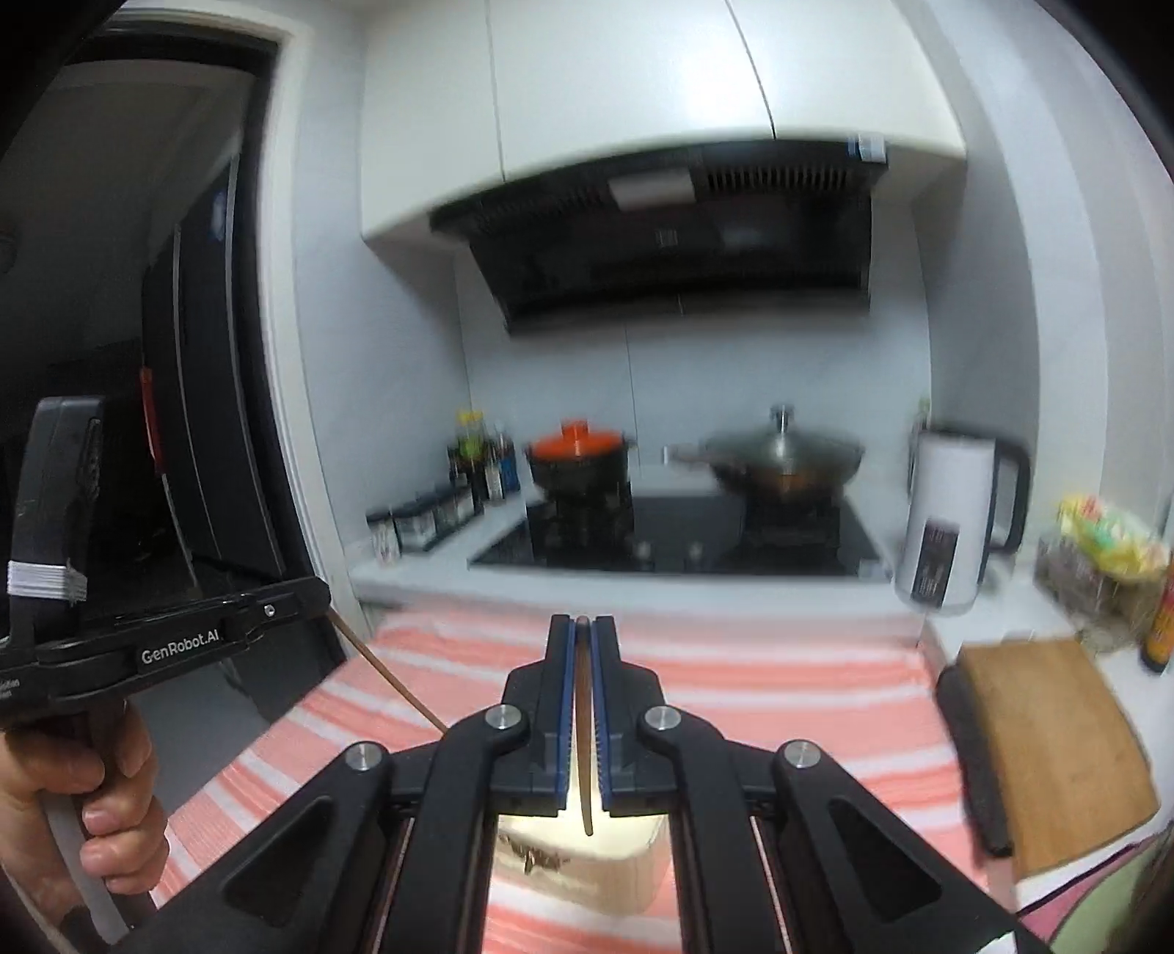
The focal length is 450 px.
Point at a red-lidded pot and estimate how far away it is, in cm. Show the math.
Location: (580, 461)
Endpoints: (528, 459), (627, 456)
Size in the image = √((627 - 528)² + (459 - 456)²) = 99 px
Physical size ≈ 19.8 cm
Depth = focal length · physical size / size in the image = 450 · 19.8 / 99 = 90.0 cm
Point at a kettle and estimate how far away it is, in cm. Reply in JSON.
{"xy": [955, 472], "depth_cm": 42.1}
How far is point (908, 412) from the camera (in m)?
0.872
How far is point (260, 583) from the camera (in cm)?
93.4
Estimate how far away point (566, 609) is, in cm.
66.5
